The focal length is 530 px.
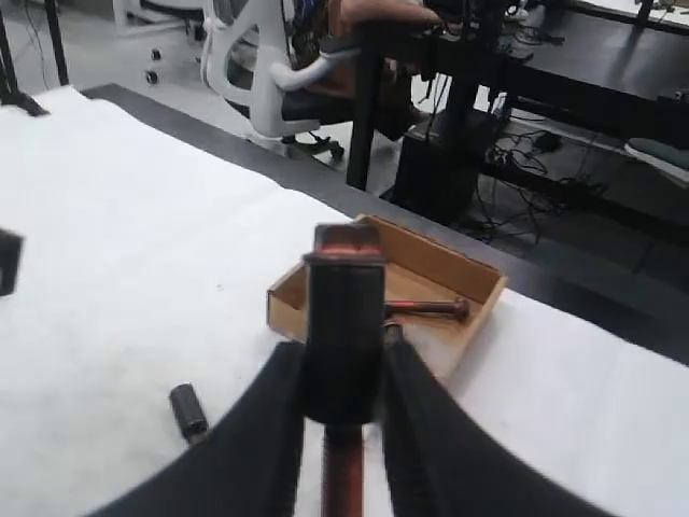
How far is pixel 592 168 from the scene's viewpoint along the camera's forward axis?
7.990 ft

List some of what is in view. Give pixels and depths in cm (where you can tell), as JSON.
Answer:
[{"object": "box", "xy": [301, 304]}, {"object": "black sleeve", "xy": [342, 323], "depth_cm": 11.9}]

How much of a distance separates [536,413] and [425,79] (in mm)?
1069

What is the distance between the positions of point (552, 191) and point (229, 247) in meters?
1.946

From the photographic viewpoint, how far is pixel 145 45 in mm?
3271

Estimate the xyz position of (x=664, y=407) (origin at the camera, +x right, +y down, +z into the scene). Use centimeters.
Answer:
(26.5, 14.3, 44.3)

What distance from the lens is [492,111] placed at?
6.626 ft

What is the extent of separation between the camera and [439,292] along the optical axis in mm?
522

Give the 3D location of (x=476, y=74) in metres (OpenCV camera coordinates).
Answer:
(0.311, -0.385, 1.272)

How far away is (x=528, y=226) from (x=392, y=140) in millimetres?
669

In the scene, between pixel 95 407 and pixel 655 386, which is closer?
pixel 95 407

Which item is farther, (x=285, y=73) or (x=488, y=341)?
(x=285, y=73)

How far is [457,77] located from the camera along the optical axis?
1.301 m

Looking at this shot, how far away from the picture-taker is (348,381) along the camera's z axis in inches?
4.70

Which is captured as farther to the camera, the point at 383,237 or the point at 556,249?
the point at 556,249

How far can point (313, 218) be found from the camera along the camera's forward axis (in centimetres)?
60.1

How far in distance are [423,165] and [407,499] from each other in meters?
1.707

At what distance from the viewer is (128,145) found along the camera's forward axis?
2.244 feet
